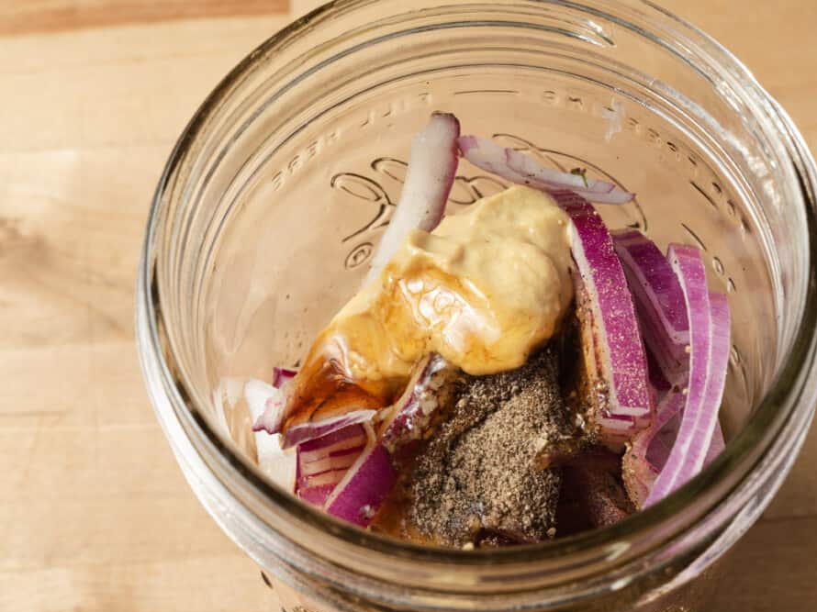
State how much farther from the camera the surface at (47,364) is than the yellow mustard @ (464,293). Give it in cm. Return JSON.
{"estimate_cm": 7.8}
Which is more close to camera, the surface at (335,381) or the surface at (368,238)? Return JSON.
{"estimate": "surface at (335,381)"}
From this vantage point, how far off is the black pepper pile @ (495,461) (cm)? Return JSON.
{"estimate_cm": 22.3}
